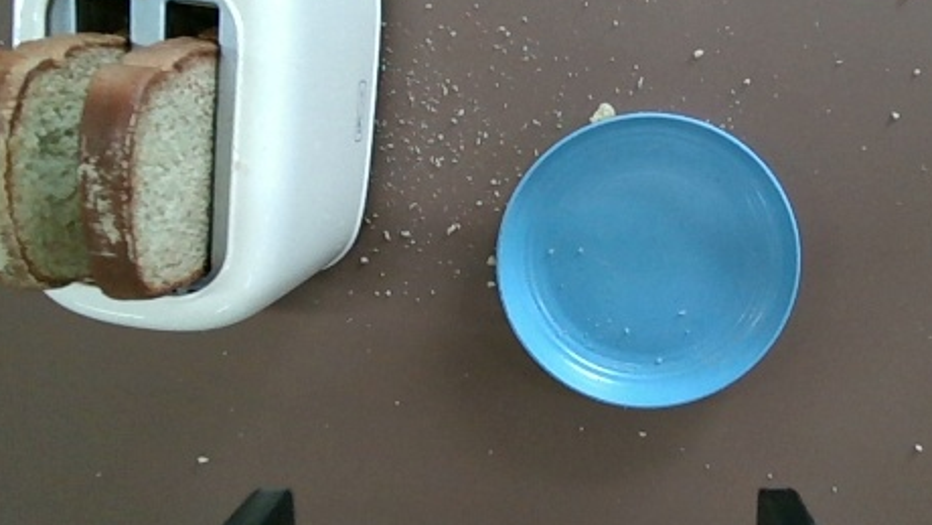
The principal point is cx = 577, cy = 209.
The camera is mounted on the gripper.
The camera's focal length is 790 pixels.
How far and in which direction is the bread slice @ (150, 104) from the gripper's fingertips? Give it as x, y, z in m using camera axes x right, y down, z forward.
(-0.157, -0.103, 0.142)
